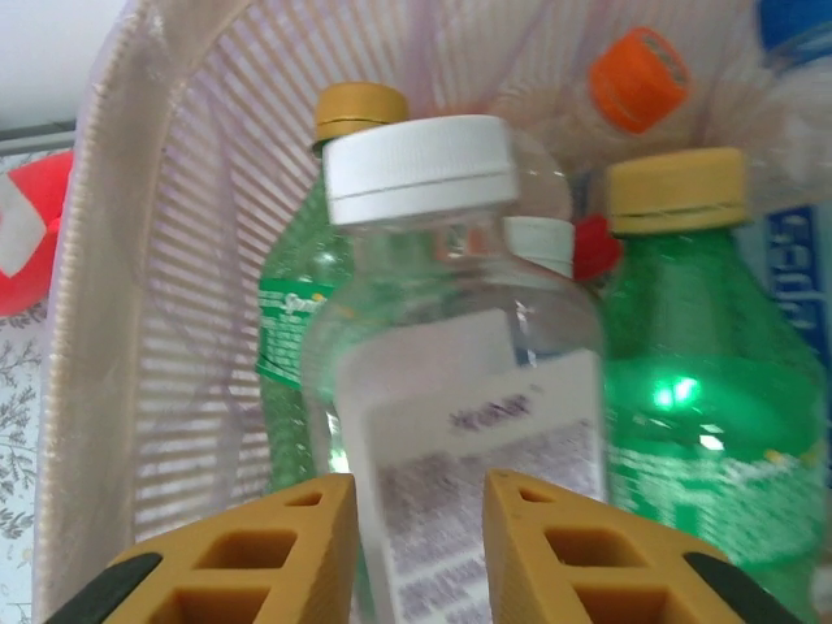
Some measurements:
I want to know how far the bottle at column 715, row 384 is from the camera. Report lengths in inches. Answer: Its depth is about 4.5 inches.
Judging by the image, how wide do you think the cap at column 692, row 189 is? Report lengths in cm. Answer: About 1.8 centimeters, judging by the image.
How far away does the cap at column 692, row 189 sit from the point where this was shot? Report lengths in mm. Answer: It's roughly 117 millimeters from the lens.
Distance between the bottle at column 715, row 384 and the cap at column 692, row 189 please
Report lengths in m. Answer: My estimate is 0.045 meters.
